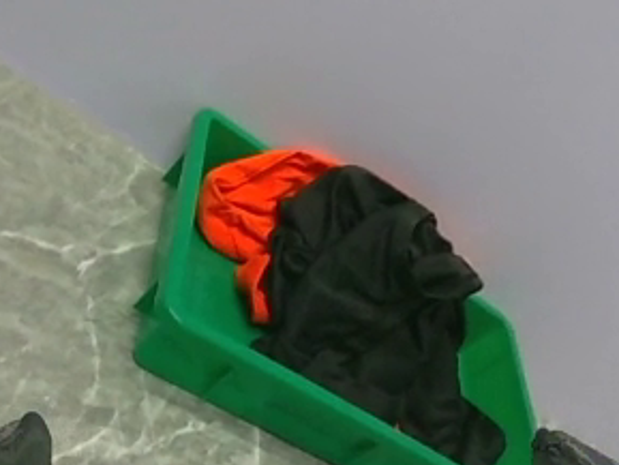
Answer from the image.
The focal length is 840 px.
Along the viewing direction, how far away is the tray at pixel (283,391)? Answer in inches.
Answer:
20.8 inches
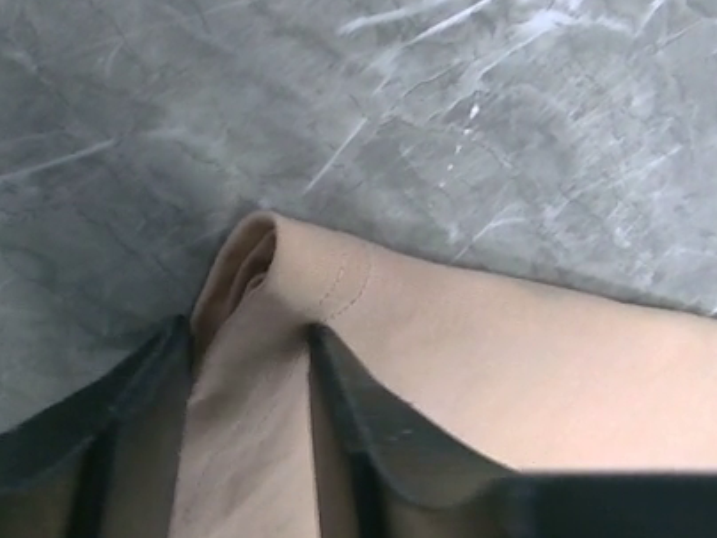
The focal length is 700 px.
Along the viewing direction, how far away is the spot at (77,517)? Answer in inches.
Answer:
2.7 inches
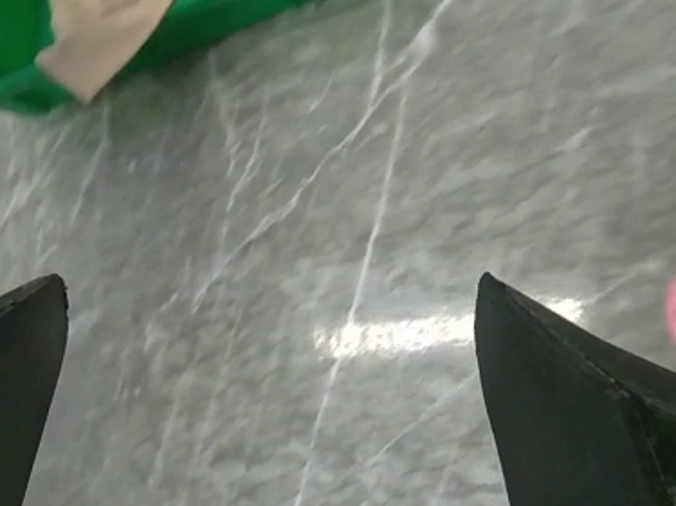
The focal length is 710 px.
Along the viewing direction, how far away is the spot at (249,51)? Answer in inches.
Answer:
17.8 inches
